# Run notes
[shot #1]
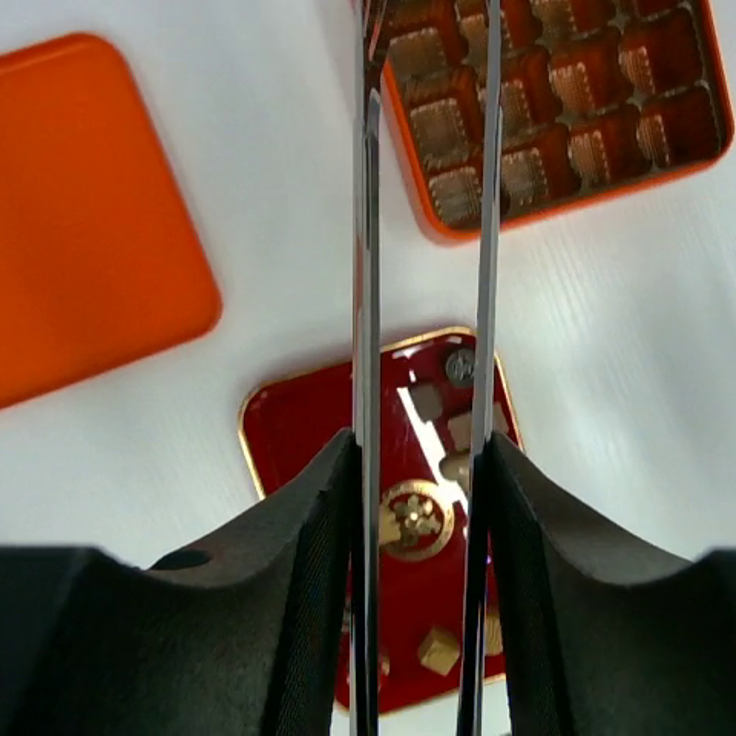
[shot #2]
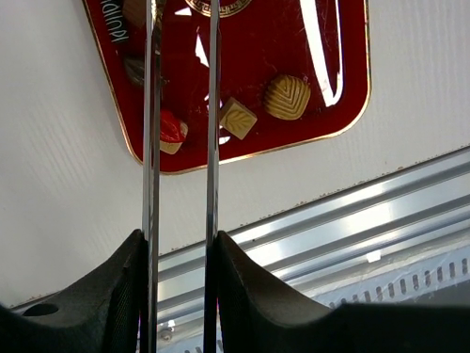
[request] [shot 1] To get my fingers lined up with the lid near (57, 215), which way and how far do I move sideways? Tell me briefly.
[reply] Maybe 21.9 cm to the left.
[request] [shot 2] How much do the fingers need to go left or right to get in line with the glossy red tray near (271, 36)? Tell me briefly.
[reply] Estimate: 6.0 cm to the right.
